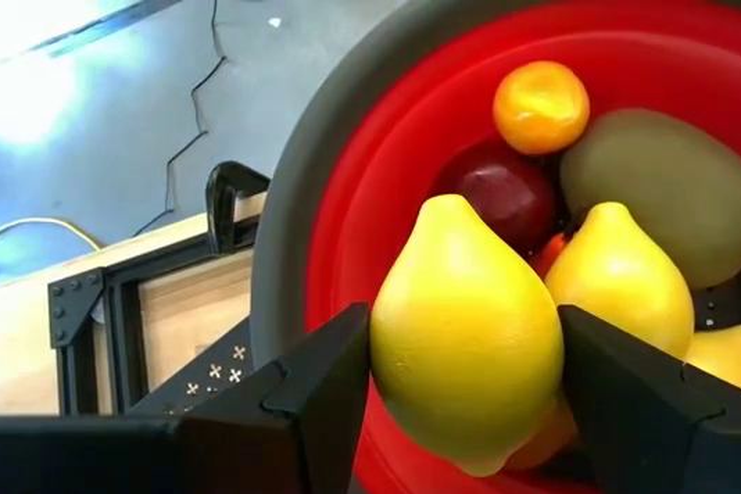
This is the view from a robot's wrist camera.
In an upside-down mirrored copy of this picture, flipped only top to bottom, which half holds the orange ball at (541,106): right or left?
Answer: Right.
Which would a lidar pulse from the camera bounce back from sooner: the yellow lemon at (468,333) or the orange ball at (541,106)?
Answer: The yellow lemon.
